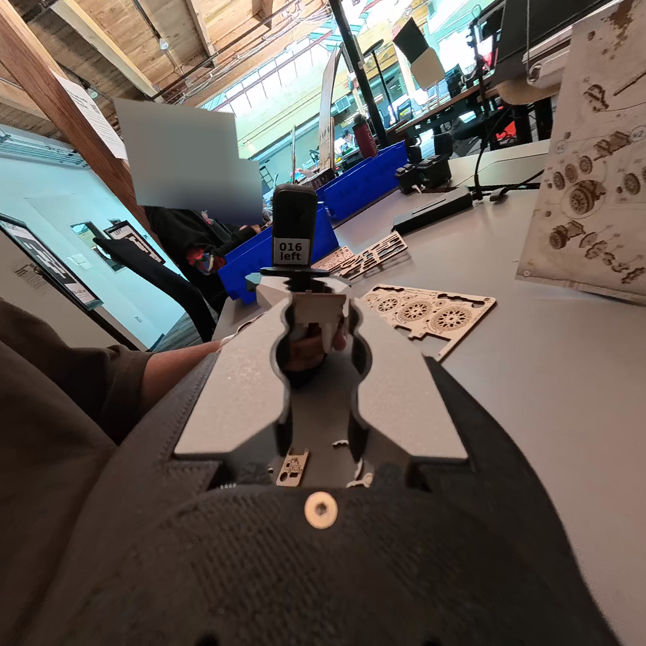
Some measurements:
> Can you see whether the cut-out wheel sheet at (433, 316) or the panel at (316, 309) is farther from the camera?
The cut-out wheel sheet
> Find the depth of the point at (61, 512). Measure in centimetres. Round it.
22 cm
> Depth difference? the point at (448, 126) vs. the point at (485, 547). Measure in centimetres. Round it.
266 cm
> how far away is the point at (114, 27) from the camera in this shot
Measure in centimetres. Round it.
341 cm
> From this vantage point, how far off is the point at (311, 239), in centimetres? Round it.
29 cm
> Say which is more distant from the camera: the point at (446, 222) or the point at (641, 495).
The point at (446, 222)
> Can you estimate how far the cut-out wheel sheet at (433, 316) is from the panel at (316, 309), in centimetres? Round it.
16 cm
